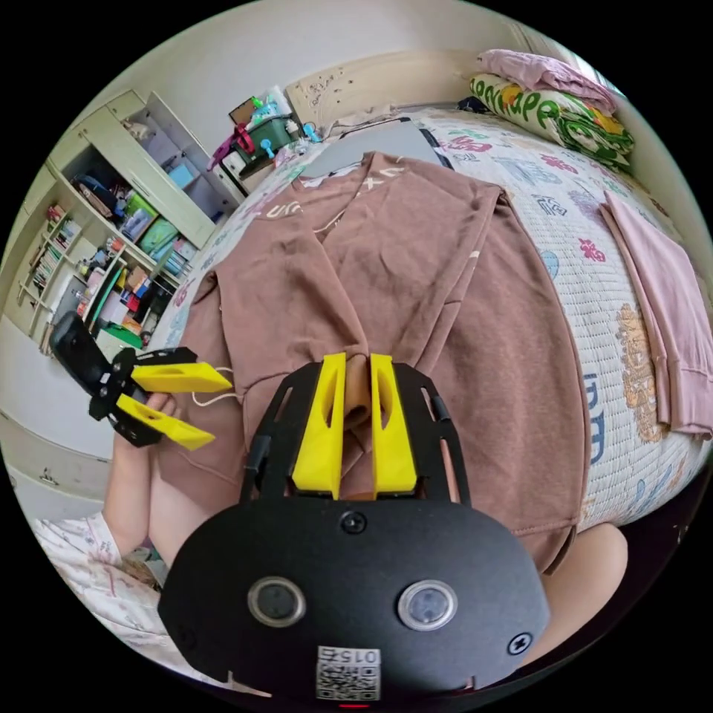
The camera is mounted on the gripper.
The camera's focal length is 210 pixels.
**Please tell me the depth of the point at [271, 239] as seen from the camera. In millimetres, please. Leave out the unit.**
416

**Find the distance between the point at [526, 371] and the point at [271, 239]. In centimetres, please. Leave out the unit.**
52.9

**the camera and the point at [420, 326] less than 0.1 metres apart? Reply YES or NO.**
NO

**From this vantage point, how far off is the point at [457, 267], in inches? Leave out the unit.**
8.0

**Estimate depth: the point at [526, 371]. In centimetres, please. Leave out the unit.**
16.7

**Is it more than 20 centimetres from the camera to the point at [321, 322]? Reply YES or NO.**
YES

